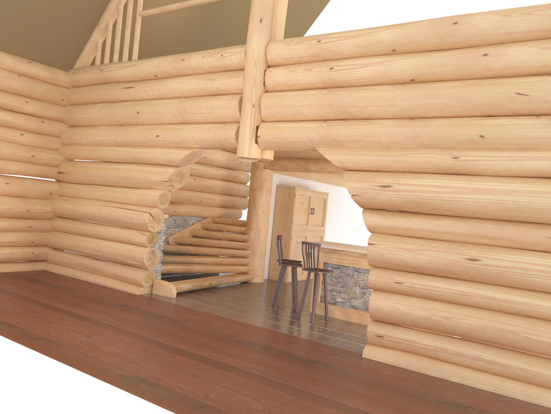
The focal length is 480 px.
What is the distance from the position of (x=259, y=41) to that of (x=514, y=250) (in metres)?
4.81

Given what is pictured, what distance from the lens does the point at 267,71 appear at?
7.58 metres

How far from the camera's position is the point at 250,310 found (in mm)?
8435

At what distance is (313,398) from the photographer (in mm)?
4735

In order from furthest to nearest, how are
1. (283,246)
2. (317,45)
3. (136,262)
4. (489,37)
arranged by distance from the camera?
(283,246) > (136,262) > (317,45) > (489,37)

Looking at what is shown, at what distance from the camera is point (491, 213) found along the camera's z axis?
5608 millimetres

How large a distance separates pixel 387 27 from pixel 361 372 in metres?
4.52

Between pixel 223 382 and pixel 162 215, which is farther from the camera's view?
pixel 162 215

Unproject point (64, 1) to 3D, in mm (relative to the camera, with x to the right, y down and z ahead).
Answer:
(-4166, -4060, 9437)

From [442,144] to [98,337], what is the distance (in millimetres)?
4968

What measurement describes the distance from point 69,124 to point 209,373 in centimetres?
756

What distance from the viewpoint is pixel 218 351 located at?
592cm

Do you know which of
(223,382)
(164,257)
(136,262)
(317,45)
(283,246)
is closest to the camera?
(223,382)

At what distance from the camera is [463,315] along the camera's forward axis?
5.68m

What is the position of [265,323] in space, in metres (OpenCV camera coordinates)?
(-0.17, 1.85, 7.60)

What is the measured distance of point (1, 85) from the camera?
9398 millimetres

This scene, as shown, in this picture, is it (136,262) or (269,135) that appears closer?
(269,135)

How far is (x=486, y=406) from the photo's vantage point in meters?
4.96

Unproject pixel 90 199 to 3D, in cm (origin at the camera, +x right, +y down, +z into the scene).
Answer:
(-389, -16, 1005)

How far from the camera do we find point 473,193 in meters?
5.66

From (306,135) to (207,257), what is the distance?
16.1 feet

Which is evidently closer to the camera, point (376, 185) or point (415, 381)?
point (415, 381)

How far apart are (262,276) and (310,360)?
19.0 feet
